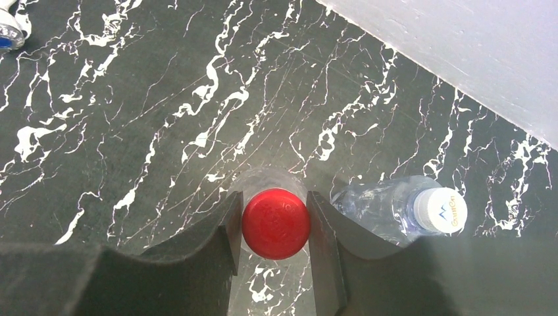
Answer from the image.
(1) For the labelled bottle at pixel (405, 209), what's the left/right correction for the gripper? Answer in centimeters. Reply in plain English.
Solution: Close to 9.8 centimeters right.
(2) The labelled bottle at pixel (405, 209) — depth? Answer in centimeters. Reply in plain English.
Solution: Close to 21.5 centimeters.
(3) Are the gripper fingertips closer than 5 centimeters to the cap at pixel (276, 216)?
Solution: yes
